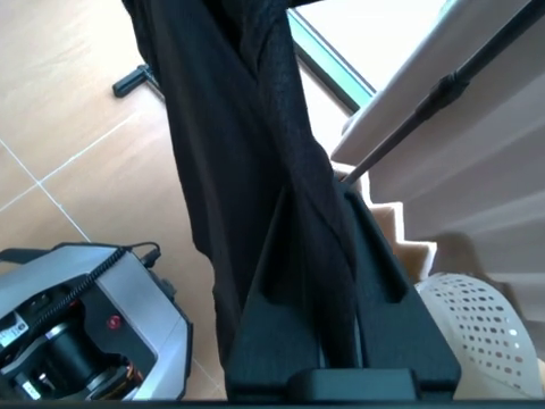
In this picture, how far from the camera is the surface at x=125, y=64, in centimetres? It's about 129 cm away.
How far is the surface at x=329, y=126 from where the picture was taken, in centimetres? It's roughly 133 cm from the lens.
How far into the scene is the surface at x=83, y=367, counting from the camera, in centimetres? About 88 cm.
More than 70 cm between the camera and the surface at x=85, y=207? yes
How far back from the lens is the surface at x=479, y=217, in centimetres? Roughly 85 cm.
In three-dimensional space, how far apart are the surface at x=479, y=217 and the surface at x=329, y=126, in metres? ~0.64 m
